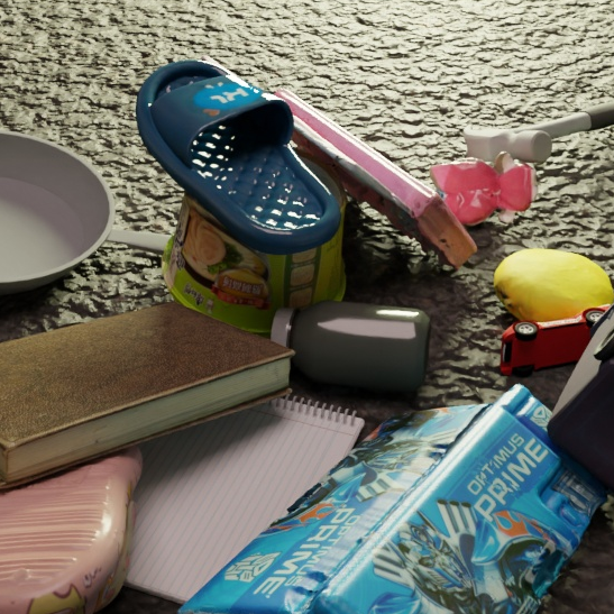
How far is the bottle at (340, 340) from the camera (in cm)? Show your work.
Edges: (270, 336), (427, 353)
Actual span ≈ 11.2 cm
Span in the image = √((427 - 270)² + (353 - 336)²) = 158 px
Focal length ≈ 1030 px
Depth = focal length × actual span / span in the image = 1030 × 11.2 / 158 = 73.0 cm
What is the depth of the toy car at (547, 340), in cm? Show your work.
Edges: (502, 333), (603, 314)
Actual span ≈ 7.5 cm
Span in the image = √((603 - 502)² + (333 - 314)²) = 103 px
Depth = focal length × actual span / span in the image = 1030 × 7.5 / 103 = 75.0 cm
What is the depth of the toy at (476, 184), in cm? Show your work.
Edges: (438, 189), (534, 172)
Actual span ≈ 8.5 cm
Span in the image = √((534 - 438)² + (189 - 172)²) = 97 px
Depth = focal length × actual span / span in the image = 1030 × 8.5 / 97 = 90.3 cm
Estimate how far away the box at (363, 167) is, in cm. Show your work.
Edges: (272, 94), (472, 238)
Actual span ≈ 20.3 cm
Span in the image = √((472 - 272)² + (238 - 94)²) = 246 px
Depth = focal length × actual span / span in the image = 1030 × 20.3 / 246 = 85.0 cm
